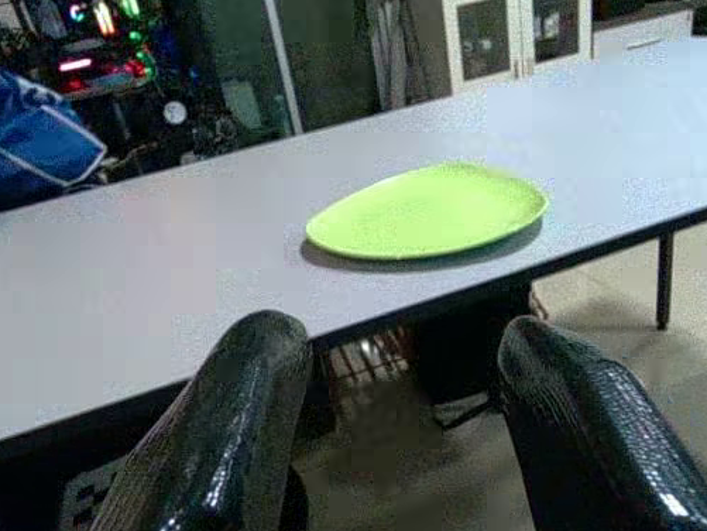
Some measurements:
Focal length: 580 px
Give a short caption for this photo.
Gripper facing a plate on a table
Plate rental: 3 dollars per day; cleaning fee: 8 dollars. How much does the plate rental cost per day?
The plate rental costs 3 dollars per day.
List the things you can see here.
There is a green plate, a white table, two black gripper fingers, something blue at the left edge, a cabinet with glass doors and some colored lights.
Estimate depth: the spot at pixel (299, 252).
51.3cm
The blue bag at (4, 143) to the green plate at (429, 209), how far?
82.0cm
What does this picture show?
A lime green plate sits on a long white table in a room, with two dark gripper fingers reaching in from the bottom of the view.
